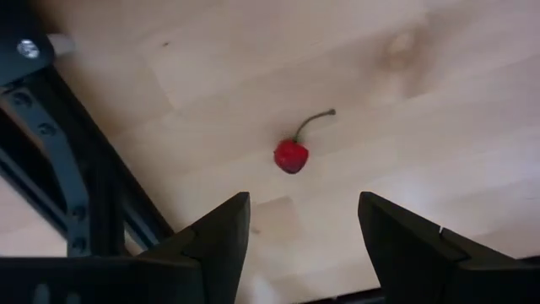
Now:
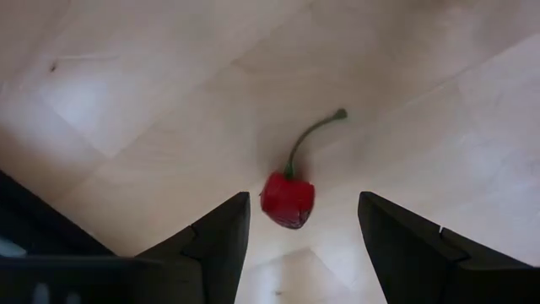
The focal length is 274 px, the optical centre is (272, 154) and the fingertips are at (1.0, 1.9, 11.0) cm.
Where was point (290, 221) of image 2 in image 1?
[291, 168]
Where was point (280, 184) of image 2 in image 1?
[288, 146]
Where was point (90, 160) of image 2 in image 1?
[160, 109]
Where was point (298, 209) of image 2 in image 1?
[298, 161]
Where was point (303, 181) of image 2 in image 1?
[302, 146]
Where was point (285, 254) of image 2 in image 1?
[272, 200]
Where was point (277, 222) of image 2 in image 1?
[282, 168]
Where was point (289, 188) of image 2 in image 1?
[293, 150]
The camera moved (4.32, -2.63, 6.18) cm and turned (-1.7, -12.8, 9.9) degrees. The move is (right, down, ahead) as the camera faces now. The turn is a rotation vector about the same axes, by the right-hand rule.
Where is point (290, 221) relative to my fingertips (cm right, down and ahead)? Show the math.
Match in image 1: (291, 168)
Lens distortion: small
Without the rotation = (291, 168) rotated by (1.7, 12.8, -9.9) degrees = (356, 151)
Parallax in y = 151 - 221 = -70 px
Pixels from centre = 151 - 154 = -3 px
Depth = (focal length × move down - pixels from centre × move ahead) / parallax = (274 × (-2.63) - (-3) × 6.18) / (-70) = (-720.62 - (-18.54)) / (-70) = -702.08 / (-70) = 10.0 cm
Right of the camera = (x - centre x) × depth / focal length = (290 - 272) × 10.0 / 274 = 0.7 cm
Down from the camera = (y - centre y) × depth / focal length = (221 - 154) × 10.0 / 274 = 2.4 cm
From the fingertips = (right, down, depth) - fingertips = (0.7, 2.4, 10.0) - (1.0, 1.9, 11.0) = (-0.3, 0.5, -1.0) cm
Would the fingertips close on that exact spot? yes
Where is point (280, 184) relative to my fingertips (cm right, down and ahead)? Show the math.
Match in image 1: (288, 146)
Lens distortion: small
Without the rotation = (288, 146) rotated by (1.7, 12.8, -9.9) degrees = (349, 129)
Parallax in x = 349 - 280 = 69 px
Pixels from centre = 349 - 272 = 77 px
Depth = (focal length × move right - pixels from centre × move ahead) / parallax = (274 × 4.32 - 77 × 6.18) / 69 = (1183.68 - 475.86) / 69 = 707.82 / 69 = 10.3 cm
Right of the camera = (x - centre x) × depth / focal length = (280 - 272) × 10.3 / 274 = 0.3 cm
Down from the camera = (y - centre y) × depth / focal length = (184 - 154) × 10.3 / 274 = 1.1 cm
From the fingertips = (right, down, depth) - fingertips = (0.3, 1.1, 10.3) - (1.0, 1.9, 11.0) = (-0.7, -0.8, -0.7) cm
Would the fingertips close on that exact spot? maybe
